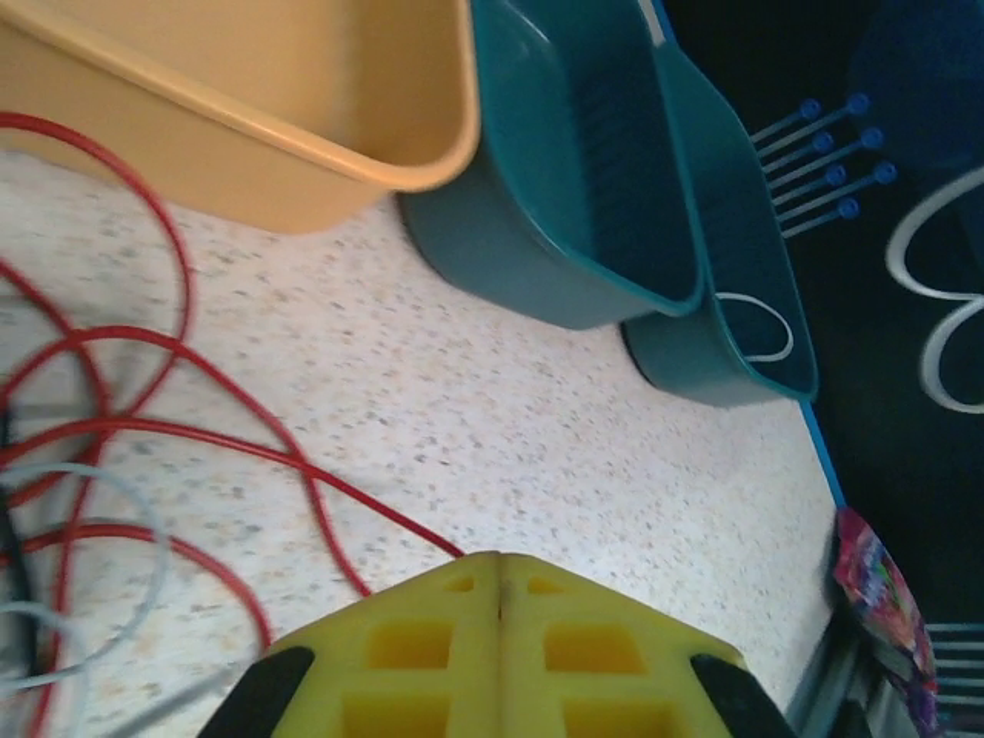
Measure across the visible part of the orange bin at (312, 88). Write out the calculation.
True size ≈ 12.1 cm
Edges: (40, 116), (477, 116)
Apparent size = 477 − 40 = 437 px
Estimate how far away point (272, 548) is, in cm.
17.9
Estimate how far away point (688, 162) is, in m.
0.496
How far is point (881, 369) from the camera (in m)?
0.599
